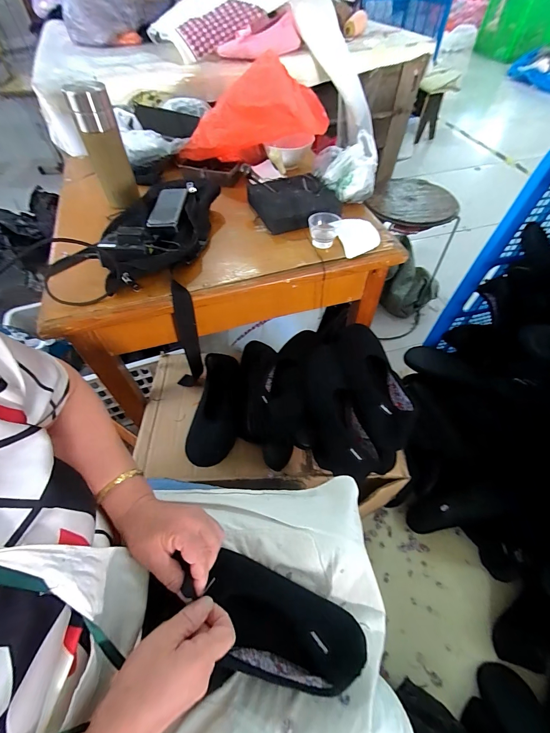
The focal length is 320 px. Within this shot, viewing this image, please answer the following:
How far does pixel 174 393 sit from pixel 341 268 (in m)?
0.46

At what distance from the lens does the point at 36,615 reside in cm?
23.3

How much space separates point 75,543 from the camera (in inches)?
10.65

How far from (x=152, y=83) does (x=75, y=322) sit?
2.261 ft

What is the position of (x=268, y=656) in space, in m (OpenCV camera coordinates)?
(-0.008, 0.331, 0.367)

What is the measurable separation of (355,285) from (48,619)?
24.30 inches

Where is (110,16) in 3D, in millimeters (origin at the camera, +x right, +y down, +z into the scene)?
(-463, -987, 906)

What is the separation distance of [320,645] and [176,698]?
15.4cm

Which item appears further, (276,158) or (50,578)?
(276,158)

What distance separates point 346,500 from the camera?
456mm

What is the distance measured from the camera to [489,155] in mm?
2031

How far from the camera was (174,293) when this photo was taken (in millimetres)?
518

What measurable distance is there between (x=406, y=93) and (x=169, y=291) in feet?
3.45

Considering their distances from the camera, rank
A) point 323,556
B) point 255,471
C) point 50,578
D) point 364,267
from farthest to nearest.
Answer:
point 255,471
point 364,267
point 323,556
point 50,578

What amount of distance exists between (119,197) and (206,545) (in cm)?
69.2

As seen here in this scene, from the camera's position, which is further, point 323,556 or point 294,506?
point 294,506

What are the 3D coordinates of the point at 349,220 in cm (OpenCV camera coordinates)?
(14.2, -27.8, 61.3)

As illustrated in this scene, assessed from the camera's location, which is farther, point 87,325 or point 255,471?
point 255,471

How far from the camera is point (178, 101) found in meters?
0.77

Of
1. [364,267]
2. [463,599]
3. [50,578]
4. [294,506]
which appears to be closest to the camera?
[50,578]

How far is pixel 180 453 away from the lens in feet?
2.16

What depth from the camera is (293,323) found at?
1108 millimetres

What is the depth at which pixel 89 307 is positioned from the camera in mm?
504
